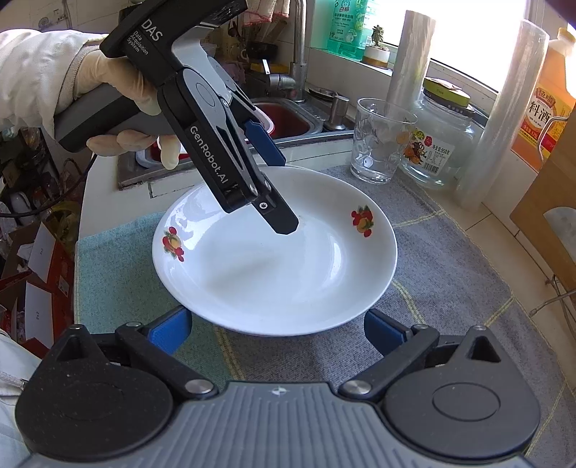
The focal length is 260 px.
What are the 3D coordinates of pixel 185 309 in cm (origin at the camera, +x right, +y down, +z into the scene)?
(-4.5, 3.0, 12.1)

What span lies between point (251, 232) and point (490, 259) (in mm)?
292

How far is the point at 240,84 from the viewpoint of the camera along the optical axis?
2.491ft

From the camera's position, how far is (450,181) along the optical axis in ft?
1.082

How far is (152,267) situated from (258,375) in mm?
133

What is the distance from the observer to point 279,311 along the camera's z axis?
16.5 centimetres

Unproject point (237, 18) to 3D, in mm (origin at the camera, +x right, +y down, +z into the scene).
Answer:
(-149, -828, 699)

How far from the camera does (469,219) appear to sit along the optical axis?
1.008 ft

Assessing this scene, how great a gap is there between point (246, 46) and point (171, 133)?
0.825 meters

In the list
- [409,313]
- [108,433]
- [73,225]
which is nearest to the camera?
[108,433]

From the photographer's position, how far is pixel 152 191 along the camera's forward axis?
0.973 ft

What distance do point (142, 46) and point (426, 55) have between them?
15.36 inches

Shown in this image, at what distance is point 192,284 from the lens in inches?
6.65

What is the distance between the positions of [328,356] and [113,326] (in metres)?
0.172

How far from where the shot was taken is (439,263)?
24.4 centimetres

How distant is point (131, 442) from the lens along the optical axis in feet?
0.114

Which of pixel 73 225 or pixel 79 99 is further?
pixel 73 225

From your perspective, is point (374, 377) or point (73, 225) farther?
point (73, 225)

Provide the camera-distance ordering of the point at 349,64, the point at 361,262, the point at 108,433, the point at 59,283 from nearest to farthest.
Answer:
the point at 108,433 < the point at 361,262 < the point at 349,64 < the point at 59,283

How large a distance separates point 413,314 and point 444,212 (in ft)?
0.567

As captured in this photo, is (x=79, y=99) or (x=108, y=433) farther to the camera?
(x=79, y=99)

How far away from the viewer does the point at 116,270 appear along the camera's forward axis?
218mm

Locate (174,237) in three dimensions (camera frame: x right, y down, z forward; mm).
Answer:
(-77, -7, 187)
